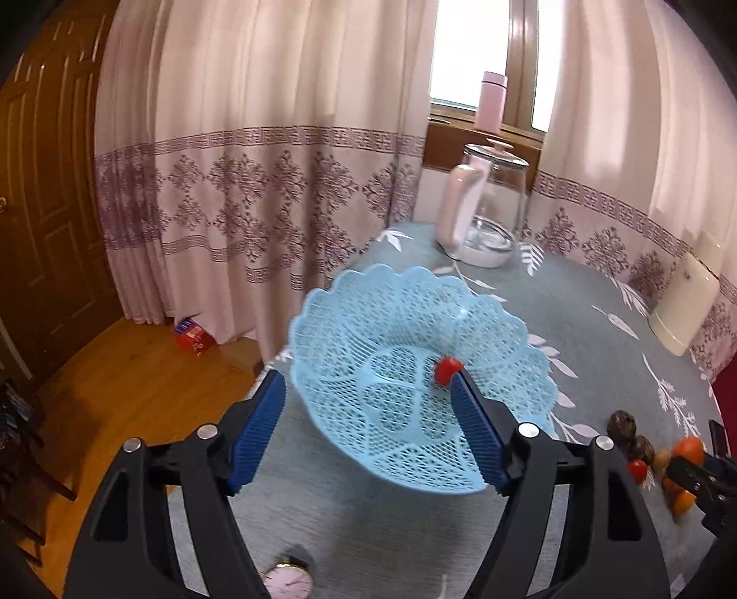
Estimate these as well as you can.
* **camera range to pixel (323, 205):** 0.70 m
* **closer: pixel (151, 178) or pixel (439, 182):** Pixel (439, 182)
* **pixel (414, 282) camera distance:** 0.28 m
